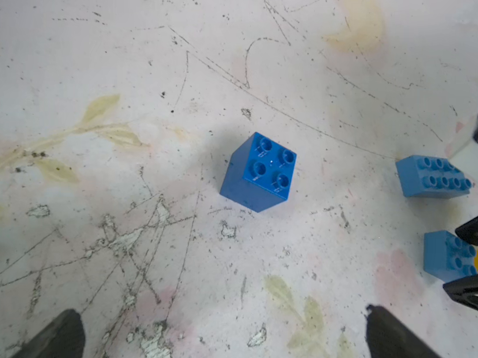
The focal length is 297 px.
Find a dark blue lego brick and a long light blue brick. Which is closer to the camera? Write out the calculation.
Dark blue lego brick: at (260, 173), depth ≈ 17.6 cm
Long light blue brick: at (432, 177), depth ≈ 25.9 cm
Comparison: 17.6 < 25.9
Closer to the camera: dark blue lego brick
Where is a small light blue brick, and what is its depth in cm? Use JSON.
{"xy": [445, 256], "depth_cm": 24.0}
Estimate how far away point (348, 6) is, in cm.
33.9
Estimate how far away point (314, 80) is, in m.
0.277
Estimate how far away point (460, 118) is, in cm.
34.8
